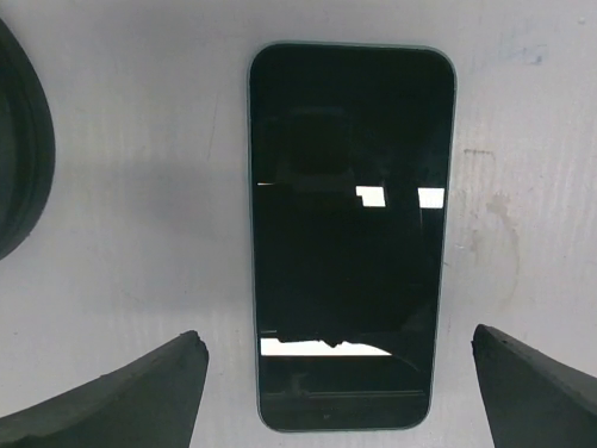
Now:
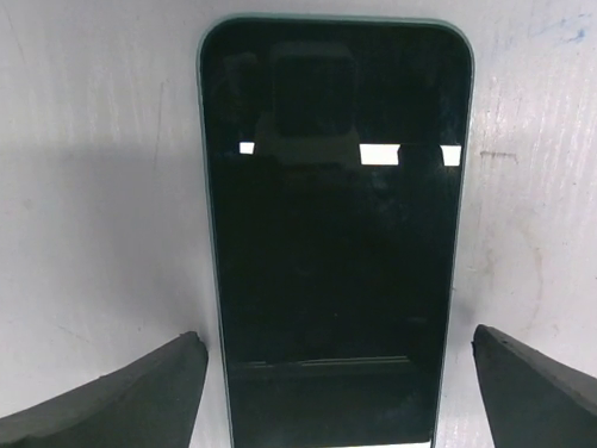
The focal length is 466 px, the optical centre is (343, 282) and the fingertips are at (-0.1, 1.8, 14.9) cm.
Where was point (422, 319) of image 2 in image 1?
[418, 285]
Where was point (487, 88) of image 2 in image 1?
[468, 100]
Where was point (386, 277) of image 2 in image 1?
[389, 249]
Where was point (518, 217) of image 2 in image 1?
[497, 203]
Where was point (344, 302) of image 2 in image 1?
[355, 269]
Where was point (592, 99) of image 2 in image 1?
[552, 109]
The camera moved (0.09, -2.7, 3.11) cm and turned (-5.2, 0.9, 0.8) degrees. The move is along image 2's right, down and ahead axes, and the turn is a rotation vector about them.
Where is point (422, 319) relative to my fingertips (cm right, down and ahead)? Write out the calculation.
Match in image 1: (418, 285)
Lens distortion: small
Corrected for the turn = (418, 285) rotated by (5.2, -0.9, -0.8) degrees = (411, 242)
Parallax in y = 242 − 319 = -77 px
Pixels from centre = 242 − 282 = -40 px
Depth = (focal length × move down − pixels from centre × move ahead) / parallax = (466 × (-2.7) − (-40) × 3.11) / (-77) = (-1258.2 − (-124.4)) / (-77) = -1133.8 / (-77) = 14.7 cm
Right of the camera = (x − centre x) × depth / focal length = (422 − 343) × 14.7 / 466 = 2.5 cm
Down from the camera = (y − centre y) × depth / focal length = (319 − 282) × 14.7 / 466 = 1.2 cm
From the fingertips = (right, down, depth) − fingertips = (2.5, 1.2, 14.7) − (-0.1, 1.8, 14.9) = (2.6, -0.6, -0.2) cm
Between the fingers? maybe
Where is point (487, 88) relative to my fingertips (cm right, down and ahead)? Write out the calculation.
Match in image 1: (468, 100)
Lens distortion: small
Corrected for the turn = (468, 100) rotated by (5.2, -0.9, -0.8) degrees = (462, 48)
Parallax in y = 48 − 88 = -40 px
Pixels from centre = 48 − 282 = -234 px
Depth = (focal length × move down − pixels from centre × move ahead) / parallax = (466 × (-2.7) − (-234) × 3.11) / (-40) = (-1258.2 − (-727.74)) / (-40) = -530.46 / (-40) = 13.3 cm
Right of the camera = (x − centre x) × depth / focal length = (487 − 343) × 13.3 / 466 = 4.1 cm
Down from the camera = (y − centre y) × depth / focal length = (88 − 282) × 13.3 / 466 = -5.5 cm
From the fingertips = (right, down, depth) − fingertips = (4.1, -5.5, 13.3) − (-0.1, 1.8, 14.9) = (4.2, -7.3, -1.6) cm
Between the fingers? no
